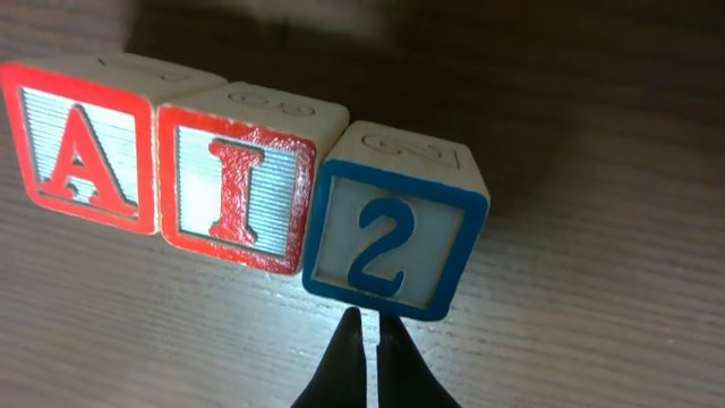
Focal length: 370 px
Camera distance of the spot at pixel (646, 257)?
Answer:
9.3 cm
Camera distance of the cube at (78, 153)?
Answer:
6.9 cm
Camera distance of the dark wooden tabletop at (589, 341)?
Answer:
10.6 cm
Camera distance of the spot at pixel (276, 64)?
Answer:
8.7 cm
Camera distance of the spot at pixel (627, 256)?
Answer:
9.4 cm
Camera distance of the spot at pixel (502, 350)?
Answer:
11.2 cm
